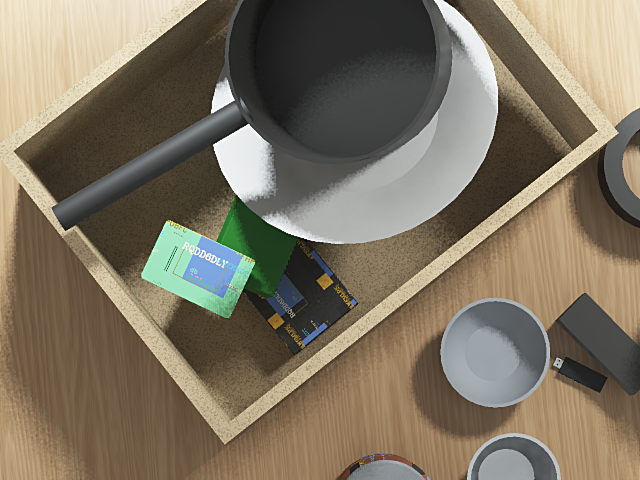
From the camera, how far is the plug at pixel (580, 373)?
Around 200 centimeters.
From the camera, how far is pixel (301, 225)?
Around 187 centimeters.
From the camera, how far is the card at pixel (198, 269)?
Around 194 centimeters.
